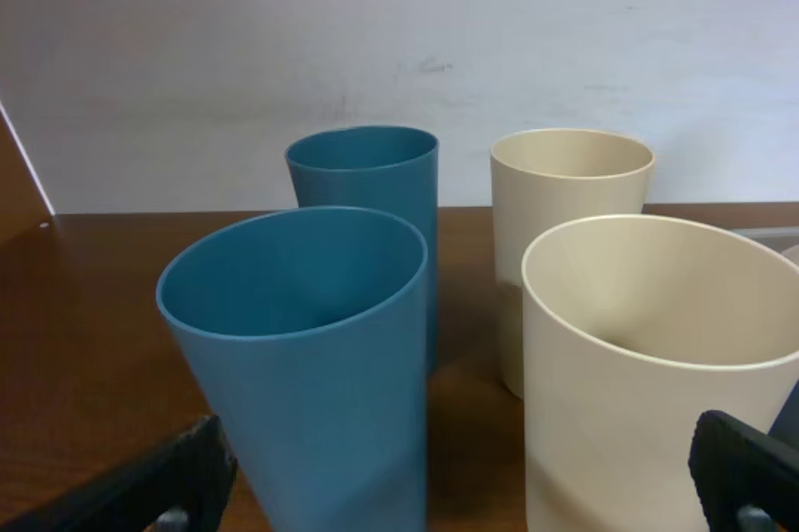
The blue cup located at (291, 296) sideways from the fingers: how far? Roughly is fine. -> 75 millimetres to the left
if the hand moves 300 millimetres straight ahead, does it still fall short of the blue cup located at (291, 296)
Reply YES or NO. -> NO
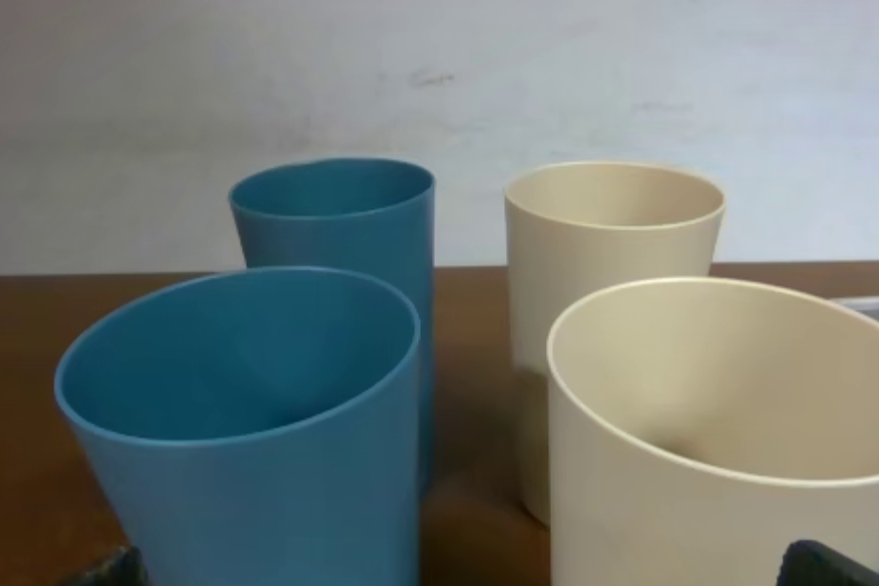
The blue cup located at (237, 385) sideways from the fingers: how far? Roughly is fine. -> 75 millimetres to the left
if the hand moves 50 millimetres straight ahead, does it still fall short of the blue cup located at (237, 385)
Reply YES or NO. -> YES
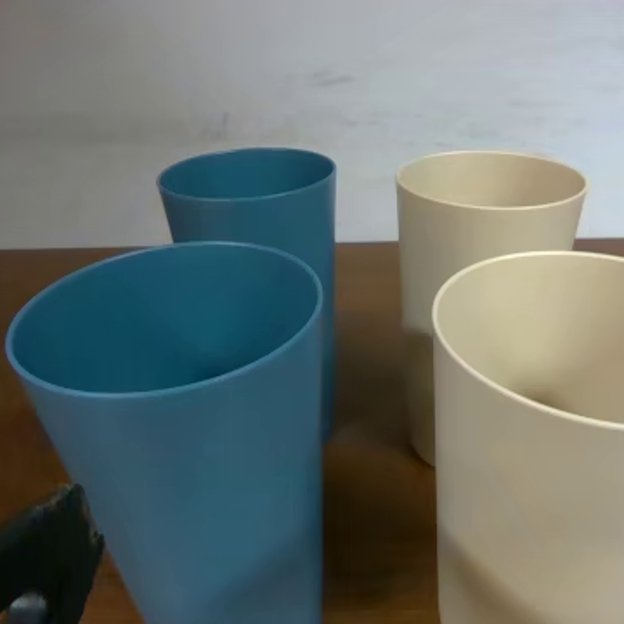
The blue cup located at (167, 344) sideways from the fingers: how far? Roughly is fine. -> 75 millimetres to the left
if the hand moves 200 millimetres straight ahead, does it still fall short of the blue cup located at (167, 344)
Reply YES or NO. -> NO
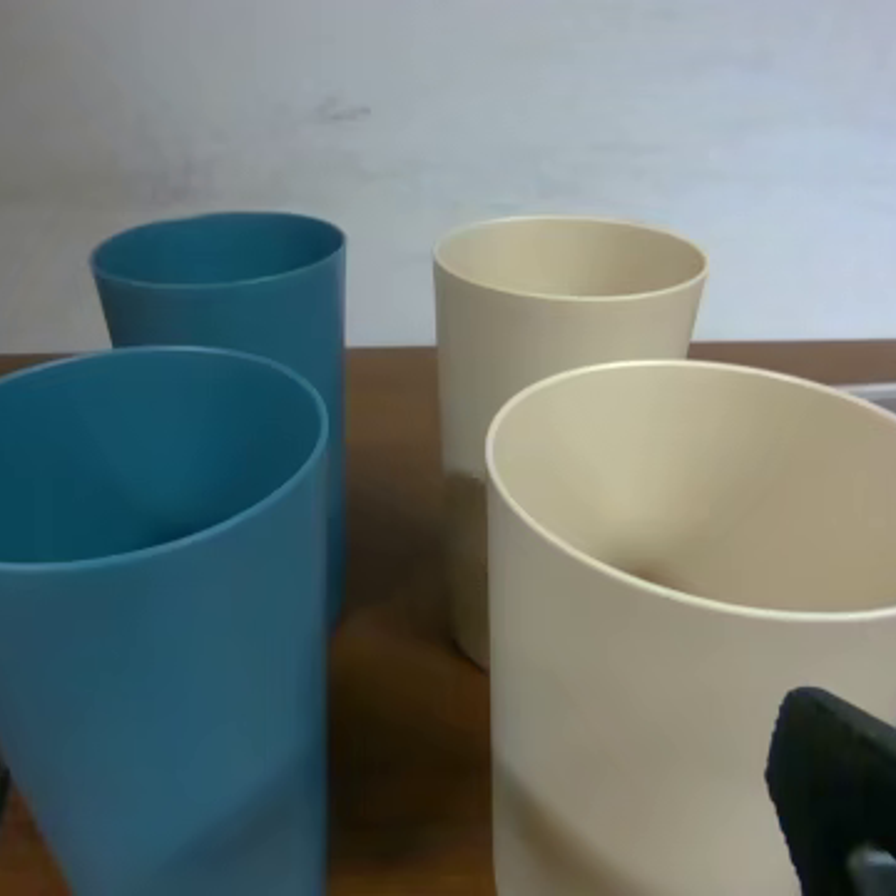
The blue cup located at (100, 494) sideways from the fingers: how far? Roughly is fine. -> 75 millimetres to the left
if the hand moves 50 millimetres straight ahead, does it still fall short of the blue cup located at (100, 494)
Reply YES or NO. -> YES
